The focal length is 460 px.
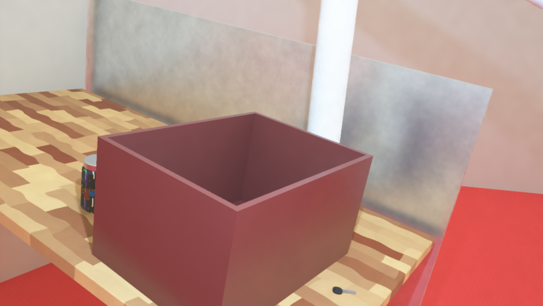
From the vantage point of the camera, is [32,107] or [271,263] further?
[32,107]

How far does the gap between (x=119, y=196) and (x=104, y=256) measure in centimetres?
13.0

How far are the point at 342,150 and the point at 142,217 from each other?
0.41m

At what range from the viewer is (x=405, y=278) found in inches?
36.88

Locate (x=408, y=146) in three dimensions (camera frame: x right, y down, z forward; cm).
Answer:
(33.7, -1.6, 113.3)

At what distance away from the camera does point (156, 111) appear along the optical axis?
162.2 centimetres

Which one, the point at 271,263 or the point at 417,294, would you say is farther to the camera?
the point at 417,294

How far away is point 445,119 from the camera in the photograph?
107.1 cm

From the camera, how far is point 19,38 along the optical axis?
60.33 inches

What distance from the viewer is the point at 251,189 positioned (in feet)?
3.54

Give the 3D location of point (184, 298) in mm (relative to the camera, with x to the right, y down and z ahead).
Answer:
(-127, 212, 670)

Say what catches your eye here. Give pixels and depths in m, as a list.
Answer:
- key [340,291]: 0.827 m

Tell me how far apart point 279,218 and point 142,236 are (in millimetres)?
217

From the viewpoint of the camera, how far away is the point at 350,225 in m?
0.92

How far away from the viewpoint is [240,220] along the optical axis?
59.0 cm

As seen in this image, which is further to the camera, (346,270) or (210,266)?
(346,270)

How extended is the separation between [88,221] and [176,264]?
32.3cm

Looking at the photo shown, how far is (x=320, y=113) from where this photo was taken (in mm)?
1001
